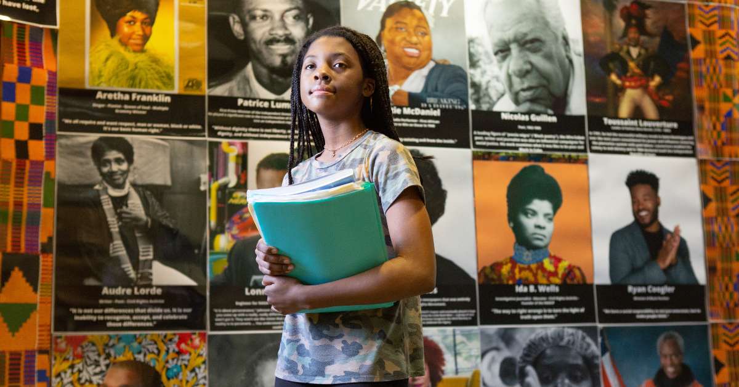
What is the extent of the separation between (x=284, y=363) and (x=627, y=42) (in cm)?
256

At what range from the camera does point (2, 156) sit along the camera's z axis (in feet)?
7.17

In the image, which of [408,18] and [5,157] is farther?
[408,18]

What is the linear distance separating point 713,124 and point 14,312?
3.17 meters

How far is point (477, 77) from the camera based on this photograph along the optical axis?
9.30ft

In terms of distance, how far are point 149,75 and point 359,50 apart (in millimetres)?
1386

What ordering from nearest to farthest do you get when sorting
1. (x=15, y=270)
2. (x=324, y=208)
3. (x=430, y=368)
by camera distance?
(x=324, y=208) < (x=15, y=270) < (x=430, y=368)

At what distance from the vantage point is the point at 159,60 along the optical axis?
250cm

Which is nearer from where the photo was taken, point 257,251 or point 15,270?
point 257,251

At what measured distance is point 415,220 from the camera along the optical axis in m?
1.16

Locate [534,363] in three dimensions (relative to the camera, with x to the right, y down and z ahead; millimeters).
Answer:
(723, 744, 2736)

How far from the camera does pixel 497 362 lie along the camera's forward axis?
2688 mm

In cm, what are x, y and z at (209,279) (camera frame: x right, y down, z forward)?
(-62, 33, 244)

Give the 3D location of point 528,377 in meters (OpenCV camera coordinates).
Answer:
(0.69, 0.80, 2.72)

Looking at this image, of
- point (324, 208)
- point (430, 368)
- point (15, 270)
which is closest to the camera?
point (324, 208)

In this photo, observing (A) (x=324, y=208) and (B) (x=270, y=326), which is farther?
(B) (x=270, y=326)

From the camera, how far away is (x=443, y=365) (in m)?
2.62

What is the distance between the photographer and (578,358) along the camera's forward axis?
278 centimetres

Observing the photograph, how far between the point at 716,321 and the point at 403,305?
2379 mm

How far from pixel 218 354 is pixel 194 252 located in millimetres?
404

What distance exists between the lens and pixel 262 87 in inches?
103

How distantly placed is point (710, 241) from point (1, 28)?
3170 mm

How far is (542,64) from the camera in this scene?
292 cm
